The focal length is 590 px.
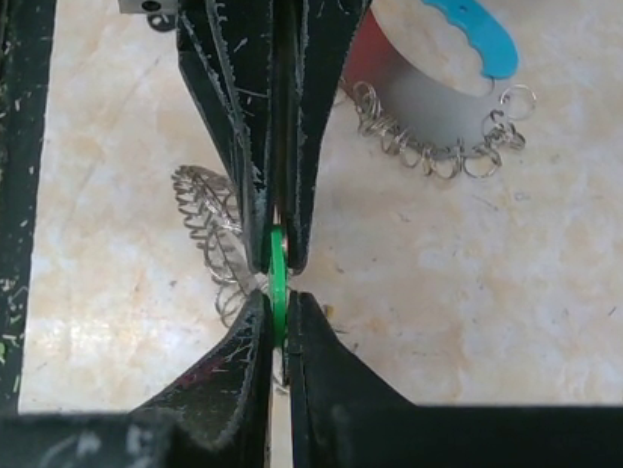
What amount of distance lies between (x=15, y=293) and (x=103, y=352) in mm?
72

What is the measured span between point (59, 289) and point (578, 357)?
31.8cm

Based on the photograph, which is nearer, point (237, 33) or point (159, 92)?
point (237, 33)

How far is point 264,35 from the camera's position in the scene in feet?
0.458

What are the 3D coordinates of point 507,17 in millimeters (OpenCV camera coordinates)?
(142, -157, 425)

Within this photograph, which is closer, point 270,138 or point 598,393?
point 270,138

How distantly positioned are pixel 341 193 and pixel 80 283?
0.169 meters

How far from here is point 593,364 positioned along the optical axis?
1.198ft

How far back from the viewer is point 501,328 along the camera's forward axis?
366 mm

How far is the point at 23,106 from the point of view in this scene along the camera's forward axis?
396mm

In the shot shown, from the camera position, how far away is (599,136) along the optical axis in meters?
0.407

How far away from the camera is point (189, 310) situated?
353 mm

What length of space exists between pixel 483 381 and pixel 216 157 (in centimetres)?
21.5

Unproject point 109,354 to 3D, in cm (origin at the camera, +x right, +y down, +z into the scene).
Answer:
(-11.8, 7.0, 34.3)

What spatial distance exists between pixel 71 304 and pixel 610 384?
329mm

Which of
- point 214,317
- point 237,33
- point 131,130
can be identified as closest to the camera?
point 237,33

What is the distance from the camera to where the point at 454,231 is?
0.380m

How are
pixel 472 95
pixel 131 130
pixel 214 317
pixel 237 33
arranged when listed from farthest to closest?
pixel 472 95 → pixel 131 130 → pixel 214 317 → pixel 237 33

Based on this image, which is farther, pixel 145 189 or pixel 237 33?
pixel 145 189

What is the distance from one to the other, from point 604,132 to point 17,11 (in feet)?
1.384

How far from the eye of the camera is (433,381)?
0.354 m

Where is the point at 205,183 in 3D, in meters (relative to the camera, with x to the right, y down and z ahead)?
(-0.066, -0.032, 0.370)

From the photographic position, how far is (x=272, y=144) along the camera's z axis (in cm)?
15.5
